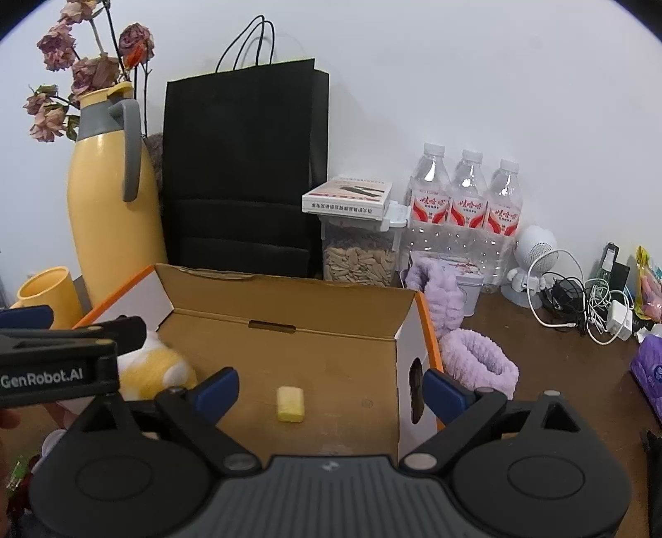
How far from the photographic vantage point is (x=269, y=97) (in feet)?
1.091

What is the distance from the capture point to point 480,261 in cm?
45.6

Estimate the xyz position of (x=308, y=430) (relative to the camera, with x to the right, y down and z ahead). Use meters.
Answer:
(-0.020, 0.113, 0.247)

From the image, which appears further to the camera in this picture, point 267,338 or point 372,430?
point 267,338

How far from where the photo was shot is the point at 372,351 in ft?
1.101

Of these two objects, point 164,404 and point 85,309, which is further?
point 85,309

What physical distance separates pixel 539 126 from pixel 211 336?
0.583 metres

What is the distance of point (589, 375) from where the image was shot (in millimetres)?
296

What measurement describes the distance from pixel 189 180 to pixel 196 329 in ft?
0.768

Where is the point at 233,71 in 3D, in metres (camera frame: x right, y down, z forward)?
(-0.137, -0.317, 0.326)

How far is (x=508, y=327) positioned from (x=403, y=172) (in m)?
0.289

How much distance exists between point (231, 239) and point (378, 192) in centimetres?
22.7

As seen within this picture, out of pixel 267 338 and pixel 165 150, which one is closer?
pixel 267 338

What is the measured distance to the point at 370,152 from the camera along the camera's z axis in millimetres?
449

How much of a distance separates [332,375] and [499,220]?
34.3cm

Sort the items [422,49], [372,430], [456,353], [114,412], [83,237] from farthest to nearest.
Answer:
[422,49]
[83,237]
[456,353]
[372,430]
[114,412]

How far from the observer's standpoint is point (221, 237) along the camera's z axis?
445 mm

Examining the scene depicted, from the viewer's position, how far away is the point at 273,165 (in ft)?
1.234

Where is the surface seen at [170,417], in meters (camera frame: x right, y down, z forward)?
(-0.043, 0.032, 0.070)

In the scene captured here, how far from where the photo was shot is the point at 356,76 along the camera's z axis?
0.387 metres

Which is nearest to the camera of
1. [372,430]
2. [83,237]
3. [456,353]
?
[372,430]

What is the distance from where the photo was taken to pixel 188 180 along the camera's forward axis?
41.2cm

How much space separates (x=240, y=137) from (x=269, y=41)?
207 mm
